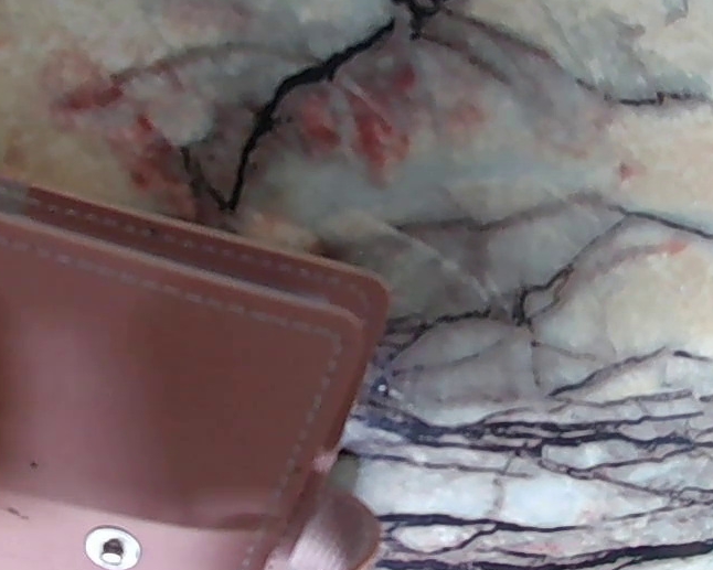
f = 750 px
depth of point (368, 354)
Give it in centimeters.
About 10.8 cm.
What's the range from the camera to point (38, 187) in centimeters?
About 10.3 cm.
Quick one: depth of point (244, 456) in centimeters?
About 10.7 cm.
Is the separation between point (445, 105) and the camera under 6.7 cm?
No.
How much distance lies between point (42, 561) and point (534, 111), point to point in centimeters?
About 11.0 cm.
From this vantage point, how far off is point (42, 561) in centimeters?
About 11.1 cm.
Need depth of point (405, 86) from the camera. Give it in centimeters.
About 11.0 cm.
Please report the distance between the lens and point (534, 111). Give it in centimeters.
About 11.5 cm.
